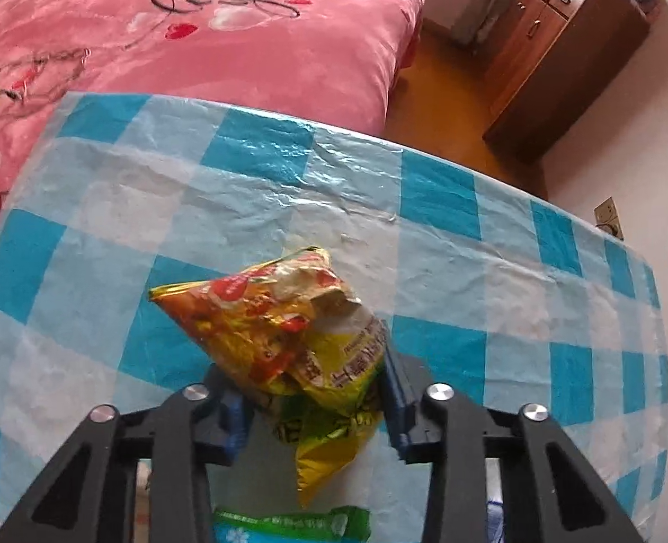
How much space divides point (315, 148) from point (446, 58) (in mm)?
1924

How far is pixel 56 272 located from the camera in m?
0.114

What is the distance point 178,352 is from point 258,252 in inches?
2.28

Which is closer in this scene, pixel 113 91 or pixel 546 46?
pixel 113 91

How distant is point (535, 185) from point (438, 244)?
139.5cm

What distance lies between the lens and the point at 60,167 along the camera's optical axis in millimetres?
132

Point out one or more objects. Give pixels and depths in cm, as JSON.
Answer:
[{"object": "yellow-orange snack wrapper", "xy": [282, 321], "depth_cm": 8.8}]

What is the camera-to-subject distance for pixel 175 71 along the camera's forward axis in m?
0.302

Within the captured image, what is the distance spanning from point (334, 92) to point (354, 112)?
0.116ft

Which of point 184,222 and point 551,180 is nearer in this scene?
point 184,222

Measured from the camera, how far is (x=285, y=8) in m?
0.423

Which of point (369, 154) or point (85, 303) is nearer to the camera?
point (85, 303)

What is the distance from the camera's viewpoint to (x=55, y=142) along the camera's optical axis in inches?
5.38

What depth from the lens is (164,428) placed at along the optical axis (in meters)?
0.062

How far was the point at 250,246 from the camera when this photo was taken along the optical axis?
0.483 ft

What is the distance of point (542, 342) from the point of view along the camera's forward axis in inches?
6.71

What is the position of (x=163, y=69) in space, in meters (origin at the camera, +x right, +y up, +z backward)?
(-0.207, 0.244, -0.301)

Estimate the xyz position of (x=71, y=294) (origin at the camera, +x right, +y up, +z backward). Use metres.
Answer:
(-0.120, -0.013, -0.113)
